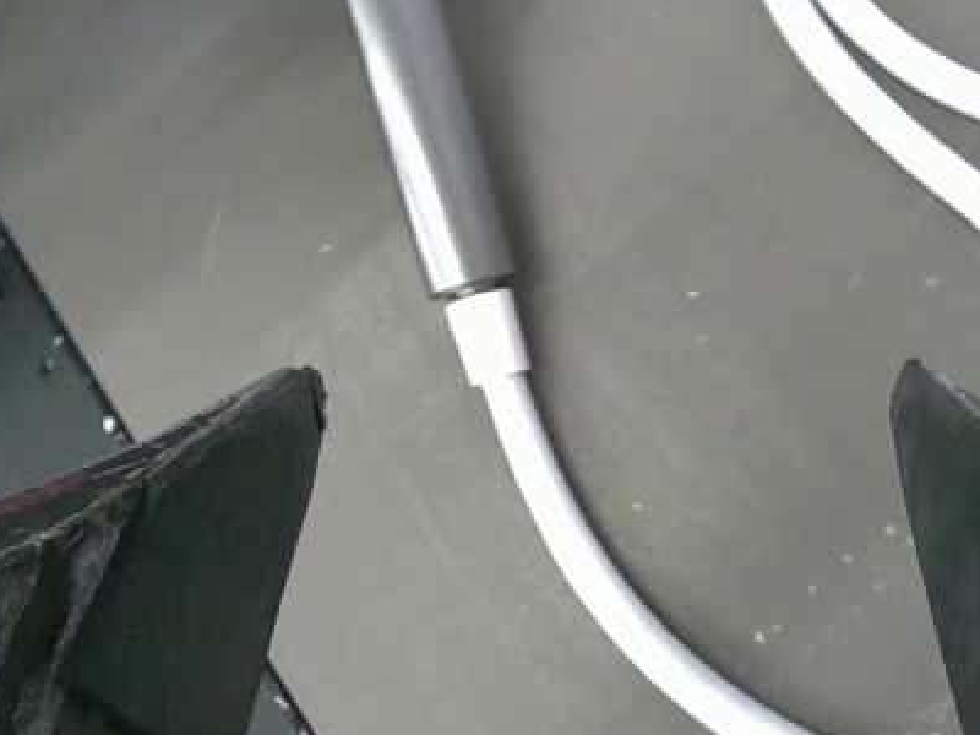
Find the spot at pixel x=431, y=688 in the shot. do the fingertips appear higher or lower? higher
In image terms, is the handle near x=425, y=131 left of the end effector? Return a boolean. true
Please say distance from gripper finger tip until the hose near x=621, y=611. roughly 17.0cm
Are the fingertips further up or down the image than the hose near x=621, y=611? up
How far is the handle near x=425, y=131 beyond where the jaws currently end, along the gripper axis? roughly 16.5cm
